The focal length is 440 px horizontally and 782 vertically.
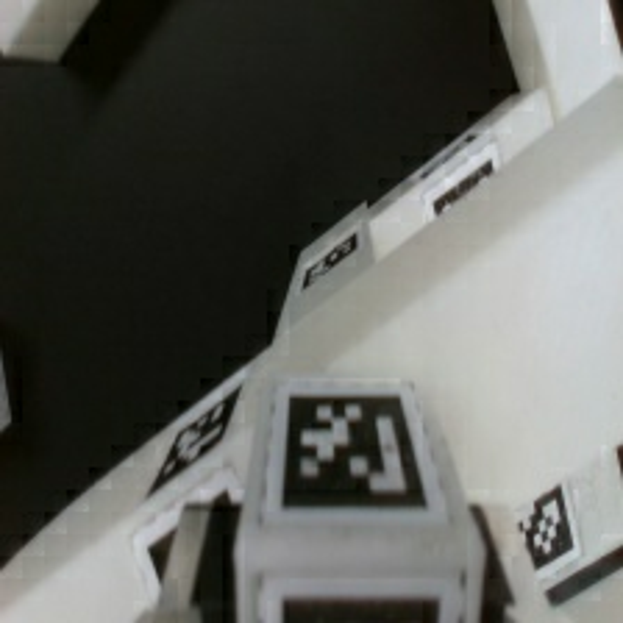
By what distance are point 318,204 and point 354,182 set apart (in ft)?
0.051

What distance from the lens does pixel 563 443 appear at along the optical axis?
85 millimetres

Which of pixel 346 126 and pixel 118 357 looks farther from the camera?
pixel 118 357

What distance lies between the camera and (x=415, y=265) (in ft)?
0.306

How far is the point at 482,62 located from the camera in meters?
0.168

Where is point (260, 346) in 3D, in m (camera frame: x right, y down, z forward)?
(-0.024, 0.010, 0.192)

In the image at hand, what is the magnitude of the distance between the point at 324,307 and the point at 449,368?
1.24 inches

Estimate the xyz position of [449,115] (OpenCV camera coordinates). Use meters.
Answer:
(0.052, -0.042, 0.172)

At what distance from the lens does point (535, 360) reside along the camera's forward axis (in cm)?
8.3

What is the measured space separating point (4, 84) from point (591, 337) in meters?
0.216

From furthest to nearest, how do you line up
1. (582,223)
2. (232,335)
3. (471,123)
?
(232,335) → (471,123) → (582,223)

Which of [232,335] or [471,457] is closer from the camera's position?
[471,457]

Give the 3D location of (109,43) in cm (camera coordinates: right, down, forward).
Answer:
(-8.3, -6.0, 17.8)

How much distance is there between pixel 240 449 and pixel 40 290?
0.512 feet

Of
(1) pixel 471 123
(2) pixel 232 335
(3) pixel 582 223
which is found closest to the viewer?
(3) pixel 582 223

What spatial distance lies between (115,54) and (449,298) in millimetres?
153

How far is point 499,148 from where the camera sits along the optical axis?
0.143 metres

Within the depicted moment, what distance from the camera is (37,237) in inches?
7.58

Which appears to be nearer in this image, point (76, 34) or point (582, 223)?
point (582, 223)

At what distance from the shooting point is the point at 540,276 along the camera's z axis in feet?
0.265

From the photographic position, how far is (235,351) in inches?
7.58

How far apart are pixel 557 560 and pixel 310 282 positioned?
0.112m

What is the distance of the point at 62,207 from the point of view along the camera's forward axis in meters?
0.190
